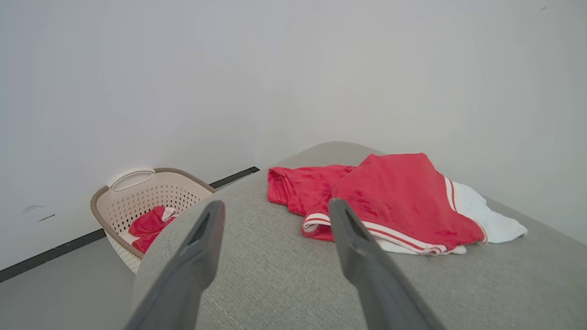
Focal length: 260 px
Length of the straight line joining pixel (520, 303) and the garment at pixel (391, 202) (centimeters)? Tell me briefly.
Looks like 16.0 centimetres.
Length of the straight line joining pixel (153, 72) and pixel (248, 106) (centimeters)? Tell me briefly.
Looks like 33.8 centimetres.
Length of the straight line joining pixel (532, 195) and pixel (435, 39) (centimeters)? Tell me briefly.
Looks like 41.0 centimetres.
Length of the straight line joining pixel (424, 99) and pixel (295, 91) (centimeters)? Tell me briefly.
Looks like 37.5 centimetres.
How much distance separates the camera from the garment at pixel (391, 202) (centimeters)? Answer in a sentence.
The garment at pixel (391, 202) sits about 32.0 centimetres away.
Please compare pixel (520, 303) and pixel (532, 195) and say which is nearer to the camera. Answer in a sentence.
Pixel (520, 303) is the nearer one.
in the picture how much farther away pixel (295, 91) is than pixel (435, 39)
Give it in centimeters. Answer in a sentence.
I'd say 24.7 centimetres.
